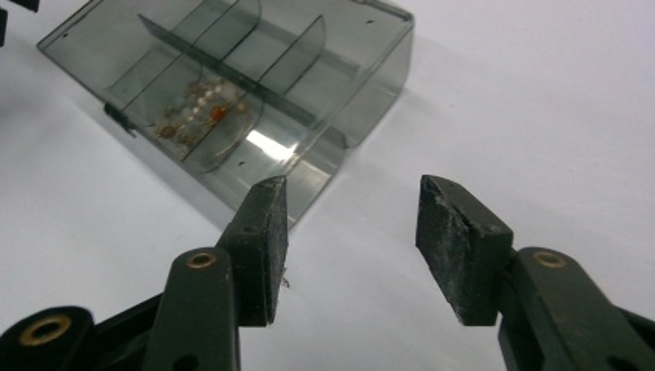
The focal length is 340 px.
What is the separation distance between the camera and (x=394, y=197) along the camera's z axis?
6.87 inches

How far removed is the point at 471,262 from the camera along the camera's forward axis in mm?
71

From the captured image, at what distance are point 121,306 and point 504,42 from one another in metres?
0.27

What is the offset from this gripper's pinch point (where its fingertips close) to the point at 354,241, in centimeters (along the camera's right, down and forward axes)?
(0.5, 2.2, 5.6)

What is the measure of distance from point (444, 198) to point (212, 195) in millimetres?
145

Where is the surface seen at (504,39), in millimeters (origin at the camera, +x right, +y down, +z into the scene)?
(109, -89, 204)

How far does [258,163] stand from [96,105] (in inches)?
5.57

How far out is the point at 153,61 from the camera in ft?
0.81

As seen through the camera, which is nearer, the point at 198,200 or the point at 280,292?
the point at 280,292

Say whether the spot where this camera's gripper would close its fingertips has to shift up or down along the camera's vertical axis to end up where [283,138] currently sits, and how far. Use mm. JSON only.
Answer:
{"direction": "up", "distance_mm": 34}

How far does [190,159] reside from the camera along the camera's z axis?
196mm

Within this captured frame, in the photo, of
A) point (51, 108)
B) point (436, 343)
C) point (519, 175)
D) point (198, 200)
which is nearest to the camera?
point (436, 343)

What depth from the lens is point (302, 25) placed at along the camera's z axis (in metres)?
0.24

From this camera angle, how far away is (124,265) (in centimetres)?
18.4

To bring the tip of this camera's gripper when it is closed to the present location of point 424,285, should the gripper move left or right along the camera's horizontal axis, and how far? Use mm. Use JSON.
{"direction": "right", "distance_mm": 36}

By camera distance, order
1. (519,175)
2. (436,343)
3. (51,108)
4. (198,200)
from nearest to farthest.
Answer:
(436,343), (519,175), (198,200), (51,108)

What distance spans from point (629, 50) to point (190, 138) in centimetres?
25.5

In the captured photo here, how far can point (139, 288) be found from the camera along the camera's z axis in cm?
17.7

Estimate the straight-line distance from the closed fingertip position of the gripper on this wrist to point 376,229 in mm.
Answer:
61

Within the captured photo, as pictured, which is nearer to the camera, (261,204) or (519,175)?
(261,204)

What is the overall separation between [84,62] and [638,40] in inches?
13.17

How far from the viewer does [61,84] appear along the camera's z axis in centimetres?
25.6

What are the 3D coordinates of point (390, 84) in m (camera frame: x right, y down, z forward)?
(0.037, -0.058, 0.194)

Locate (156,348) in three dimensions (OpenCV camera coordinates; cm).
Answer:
(-2.4, 2.3, 4.8)

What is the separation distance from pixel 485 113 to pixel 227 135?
15.0cm

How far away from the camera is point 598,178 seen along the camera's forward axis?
0.16 meters
